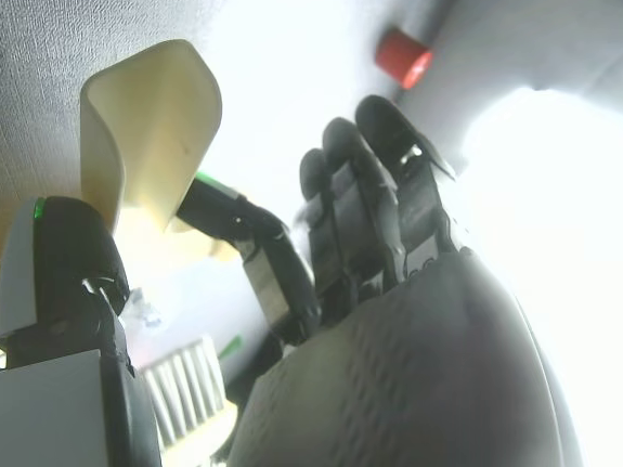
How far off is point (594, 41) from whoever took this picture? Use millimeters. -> 236 mm.
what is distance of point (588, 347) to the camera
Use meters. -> Its depth is about 0.384 m.
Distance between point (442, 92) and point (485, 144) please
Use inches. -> Close to 2.4 in.
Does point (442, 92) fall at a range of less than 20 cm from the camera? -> no
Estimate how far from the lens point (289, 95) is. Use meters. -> About 0.228 m from the camera.
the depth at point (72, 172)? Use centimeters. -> 15.1 cm, roughly.
